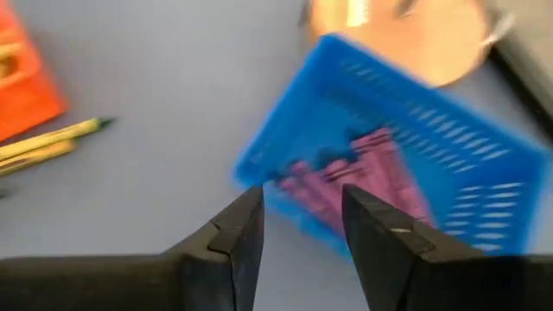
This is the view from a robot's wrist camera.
**Question:** Camera's-eye view: which sideways move, left or right, would carry the gripper clear of the yellow crayon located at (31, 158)? Return JSON.
**Answer:** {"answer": "right"}

**Question:** To slide the blue tray located at (477, 168) toward the centre of the photo, which side of it should I push, right or left? Return JSON.
**Answer:** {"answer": "right"}

**Question:** Of the right or left border of the picture, which does the yellow crayon sit nearer to? Return JSON.
**Answer:** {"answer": "left"}

